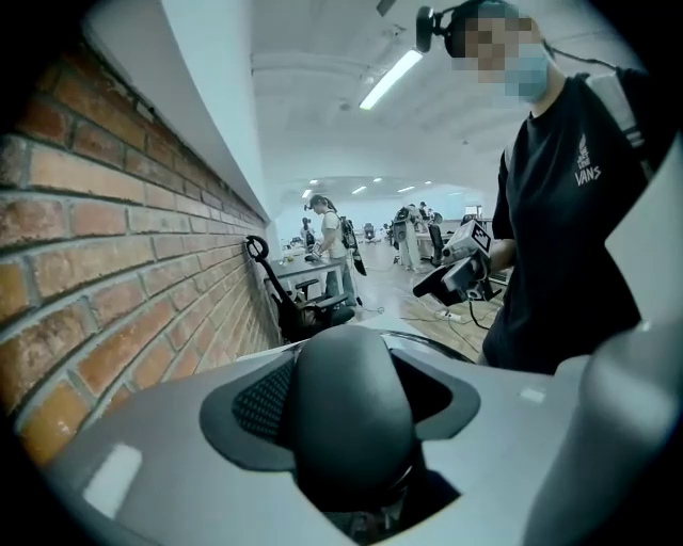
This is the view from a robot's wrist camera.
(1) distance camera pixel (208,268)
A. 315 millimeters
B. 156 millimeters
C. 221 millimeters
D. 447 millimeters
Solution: D.
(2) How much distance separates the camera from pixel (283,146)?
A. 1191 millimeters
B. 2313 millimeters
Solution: B.
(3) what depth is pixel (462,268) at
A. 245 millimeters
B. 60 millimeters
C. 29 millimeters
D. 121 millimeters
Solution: A.
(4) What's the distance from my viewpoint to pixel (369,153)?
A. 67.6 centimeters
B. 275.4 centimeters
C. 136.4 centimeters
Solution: B.
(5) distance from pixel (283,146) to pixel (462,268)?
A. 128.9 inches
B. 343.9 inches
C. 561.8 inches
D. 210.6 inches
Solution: A.
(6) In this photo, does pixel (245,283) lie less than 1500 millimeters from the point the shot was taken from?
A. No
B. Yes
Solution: B.
